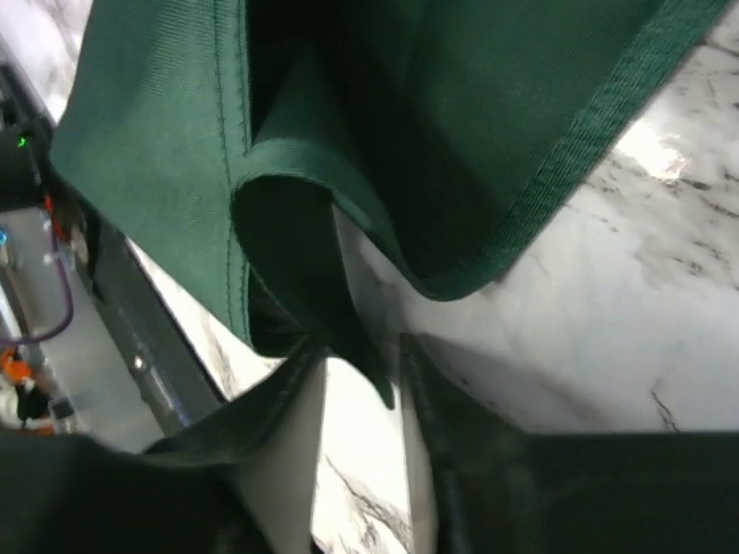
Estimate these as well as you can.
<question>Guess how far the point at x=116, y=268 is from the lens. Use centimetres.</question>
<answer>I'd estimate 36.7 centimetres.</answer>
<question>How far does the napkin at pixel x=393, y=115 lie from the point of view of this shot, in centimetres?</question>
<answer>Somewhere near 12.7 centimetres.</answer>
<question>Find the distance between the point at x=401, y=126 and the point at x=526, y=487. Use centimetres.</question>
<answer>Roughly 10.7 centimetres in a straight line.</answer>
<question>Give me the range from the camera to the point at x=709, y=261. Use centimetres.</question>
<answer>The point at x=709, y=261 sits about 8.7 centimetres away.</answer>
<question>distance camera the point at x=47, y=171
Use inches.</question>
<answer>The depth is 15.8 inches.</answer>
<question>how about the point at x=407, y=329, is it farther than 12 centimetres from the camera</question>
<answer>Yes</answer>
